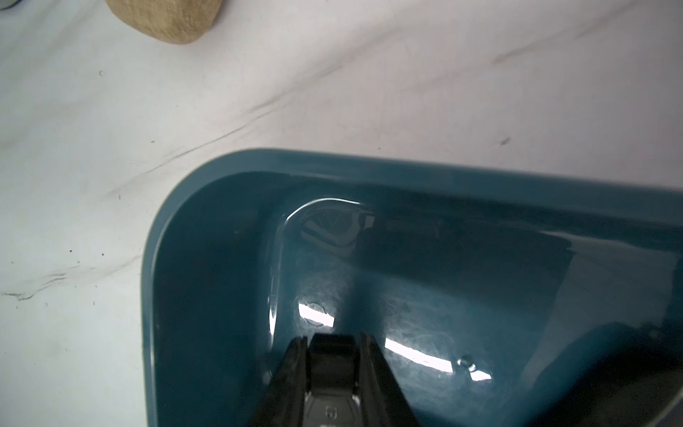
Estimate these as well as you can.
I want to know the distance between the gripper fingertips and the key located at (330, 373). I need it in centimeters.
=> 0.8 centimeters
